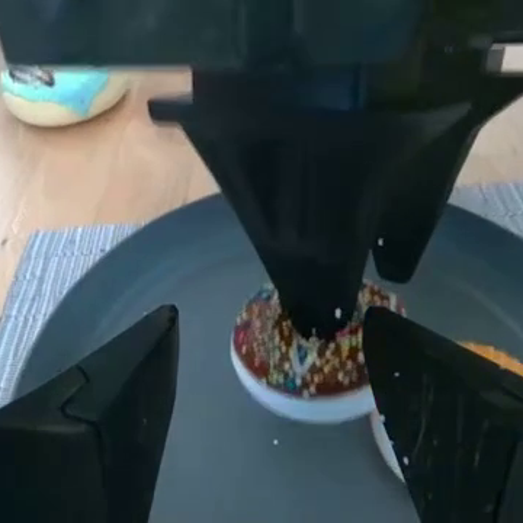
Operator: Work out how much the end effector should move sideways and vertically to point at the chocolate donut at pixel (304, 356). No need to be exact.
Robot: 0.01 meters right, then 0.01 meters down.
Operator: Please tell me the depth of the chocolate donut at pixel (304, 356) as seen from the camera. No need to be exact.
Robot: 0.12 meters.
